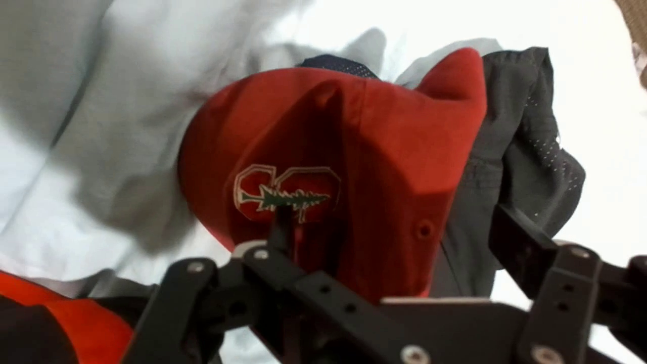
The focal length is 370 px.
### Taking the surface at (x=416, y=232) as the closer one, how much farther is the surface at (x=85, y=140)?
82 millimeters

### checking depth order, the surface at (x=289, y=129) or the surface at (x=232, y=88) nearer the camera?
the surface at (x=289, y=129)

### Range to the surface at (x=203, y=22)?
229 millimeters

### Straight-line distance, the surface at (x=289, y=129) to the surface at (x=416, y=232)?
73 millimeters

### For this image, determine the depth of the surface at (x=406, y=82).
278 millimeters

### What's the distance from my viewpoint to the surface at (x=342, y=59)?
254 millimeters

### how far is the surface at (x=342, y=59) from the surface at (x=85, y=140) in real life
171 millimeters

